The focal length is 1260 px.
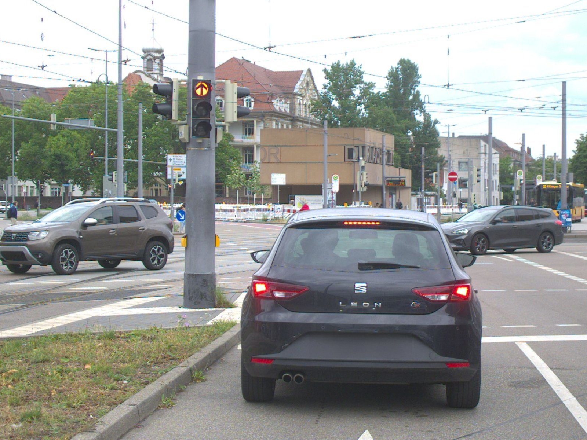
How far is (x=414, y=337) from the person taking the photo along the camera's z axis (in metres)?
8.47

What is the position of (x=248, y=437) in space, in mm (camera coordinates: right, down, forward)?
(-284, 1353, 7854)

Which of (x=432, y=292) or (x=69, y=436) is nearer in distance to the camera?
(x=69, y=436)

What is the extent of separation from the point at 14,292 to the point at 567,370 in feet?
39.2

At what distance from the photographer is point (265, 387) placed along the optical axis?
353 inches

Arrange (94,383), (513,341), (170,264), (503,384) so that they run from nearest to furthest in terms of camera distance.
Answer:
(94,383), (503,384), (513,341), (170,264)

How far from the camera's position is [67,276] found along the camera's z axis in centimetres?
2582

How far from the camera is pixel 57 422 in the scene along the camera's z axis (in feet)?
25.6

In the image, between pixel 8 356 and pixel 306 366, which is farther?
pixel 8 356

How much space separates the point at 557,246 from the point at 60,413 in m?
31.9

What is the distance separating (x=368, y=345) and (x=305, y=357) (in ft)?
1.45

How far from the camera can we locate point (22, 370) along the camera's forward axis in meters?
10.2

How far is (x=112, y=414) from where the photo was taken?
8.16 meters

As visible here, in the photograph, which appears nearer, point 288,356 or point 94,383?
point 288,356

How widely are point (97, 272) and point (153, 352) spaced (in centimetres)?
1596

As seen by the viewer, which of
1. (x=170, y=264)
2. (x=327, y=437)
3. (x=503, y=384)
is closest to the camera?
(x=327, y=437)

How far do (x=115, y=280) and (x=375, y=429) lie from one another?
54.4ft

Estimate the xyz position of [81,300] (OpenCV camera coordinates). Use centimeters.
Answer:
(-329, 123, 1949)

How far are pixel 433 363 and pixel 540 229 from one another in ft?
99.4

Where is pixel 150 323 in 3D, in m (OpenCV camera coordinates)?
(-1.71, 1.24, 15.10)

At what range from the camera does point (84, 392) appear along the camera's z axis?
8.97m

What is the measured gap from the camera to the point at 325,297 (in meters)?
8.50

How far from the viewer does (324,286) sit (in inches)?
341
